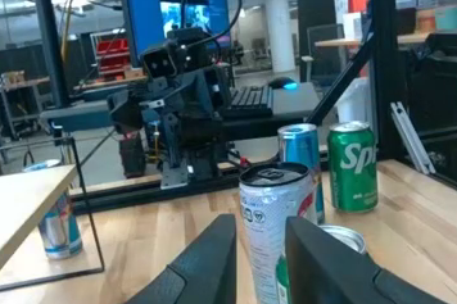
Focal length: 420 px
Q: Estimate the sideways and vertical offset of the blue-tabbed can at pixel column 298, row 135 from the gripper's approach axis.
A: right 8.1 centimeters and down 9.0 centimeters
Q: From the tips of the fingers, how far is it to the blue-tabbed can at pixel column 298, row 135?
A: 41.4 centimeters
